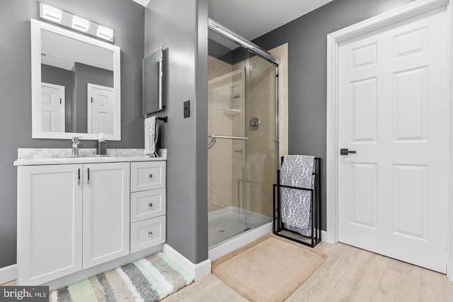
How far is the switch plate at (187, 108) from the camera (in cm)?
159.7
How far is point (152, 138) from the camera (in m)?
1.879
